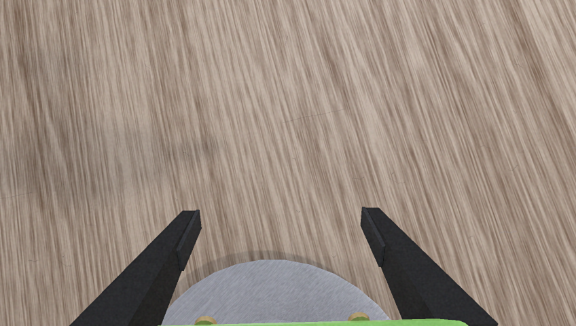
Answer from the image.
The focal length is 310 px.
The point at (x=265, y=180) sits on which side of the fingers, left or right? left
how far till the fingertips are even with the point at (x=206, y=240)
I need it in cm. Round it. about 13 cm
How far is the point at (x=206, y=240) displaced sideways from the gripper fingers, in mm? 72 mm left
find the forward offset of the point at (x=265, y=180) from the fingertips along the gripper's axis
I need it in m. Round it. about 0.15 m
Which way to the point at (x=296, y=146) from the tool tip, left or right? right
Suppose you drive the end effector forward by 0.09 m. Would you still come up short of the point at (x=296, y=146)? yes
